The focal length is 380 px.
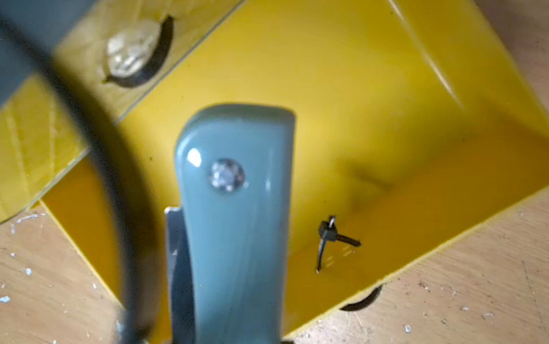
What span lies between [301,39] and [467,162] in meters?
0.10

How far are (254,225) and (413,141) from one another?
6.35 inches

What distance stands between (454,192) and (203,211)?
0.457 feet

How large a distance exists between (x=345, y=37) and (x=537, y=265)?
0.15 metres

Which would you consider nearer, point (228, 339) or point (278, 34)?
point (228, 339)

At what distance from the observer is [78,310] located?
243 mm

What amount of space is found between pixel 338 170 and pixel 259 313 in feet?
0.48

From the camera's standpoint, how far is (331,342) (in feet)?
0.78

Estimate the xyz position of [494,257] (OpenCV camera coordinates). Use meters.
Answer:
(0.113, 0.041, 0.225)

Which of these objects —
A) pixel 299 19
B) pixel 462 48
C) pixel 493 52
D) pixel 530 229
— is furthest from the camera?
pixel 530 229

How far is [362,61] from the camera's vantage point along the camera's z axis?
0.666ft

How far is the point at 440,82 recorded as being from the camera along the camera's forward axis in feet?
0.67

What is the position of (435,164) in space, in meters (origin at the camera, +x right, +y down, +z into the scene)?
(0.080, -0.004, 0.210)

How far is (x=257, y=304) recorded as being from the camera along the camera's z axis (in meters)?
0.08

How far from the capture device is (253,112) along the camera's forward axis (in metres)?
0.07

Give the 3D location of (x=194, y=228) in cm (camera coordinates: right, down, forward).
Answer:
(-1.5, 1.0, 7.0)

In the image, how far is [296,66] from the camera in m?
0.20

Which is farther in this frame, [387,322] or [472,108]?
[387,322]

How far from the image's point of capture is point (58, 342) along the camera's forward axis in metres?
0.25

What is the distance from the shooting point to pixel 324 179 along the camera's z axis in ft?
0.71

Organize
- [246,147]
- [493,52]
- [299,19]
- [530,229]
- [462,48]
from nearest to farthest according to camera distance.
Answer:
[246,147], [493,52], [462,48], [299,19], [530,229]

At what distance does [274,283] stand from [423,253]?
0.10 meters
